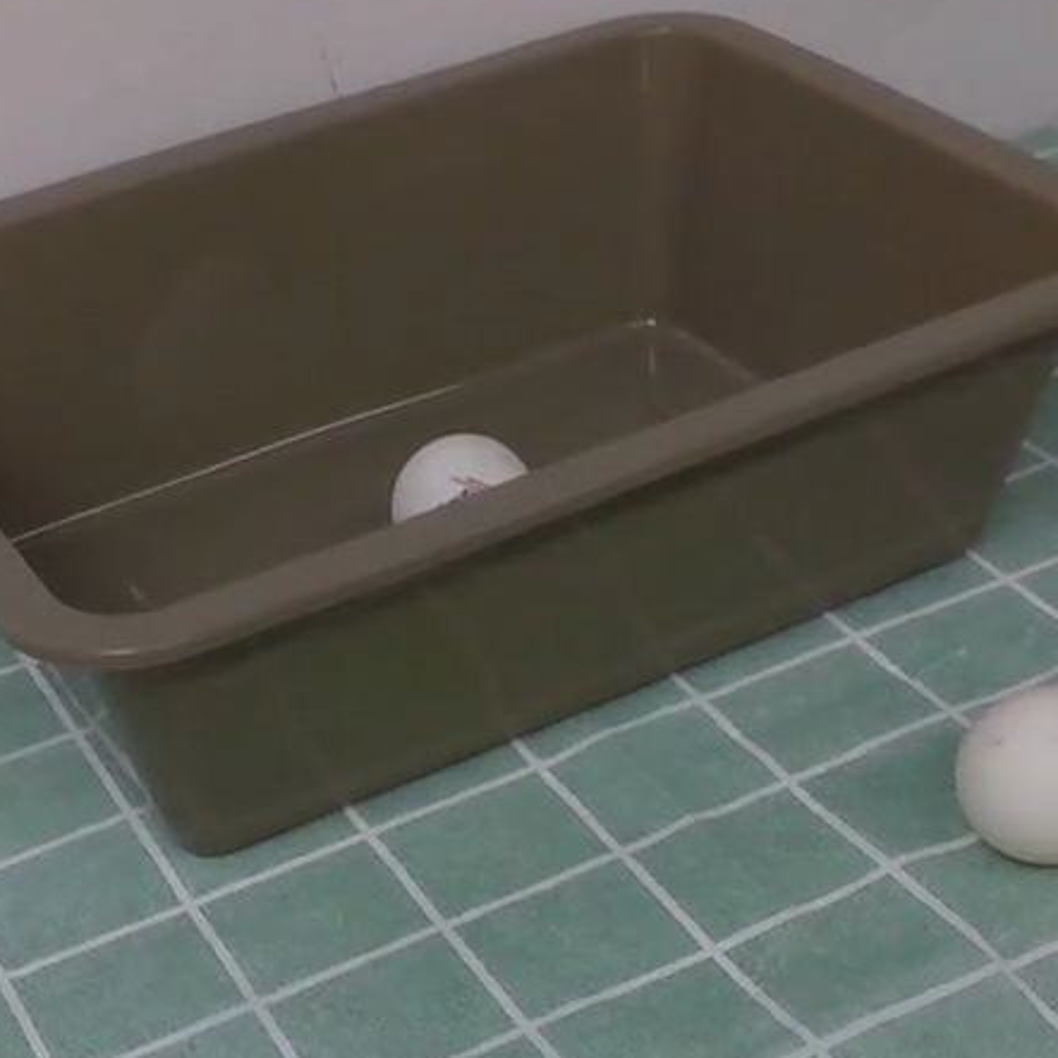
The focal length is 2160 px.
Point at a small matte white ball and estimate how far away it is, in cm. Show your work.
Pixel: (1049, 755)
Edges: (1050, 688), (1050, 865)
Span in pixels = 865 - 688 = 177 px
Physical span ≈ 4.0 cm
Distance = focal length · physical span / span in pixels = 2160 · 4.0 / 177 = 48.8 cm
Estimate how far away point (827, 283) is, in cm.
63.8
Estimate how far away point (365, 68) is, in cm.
66.6
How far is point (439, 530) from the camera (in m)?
0.468
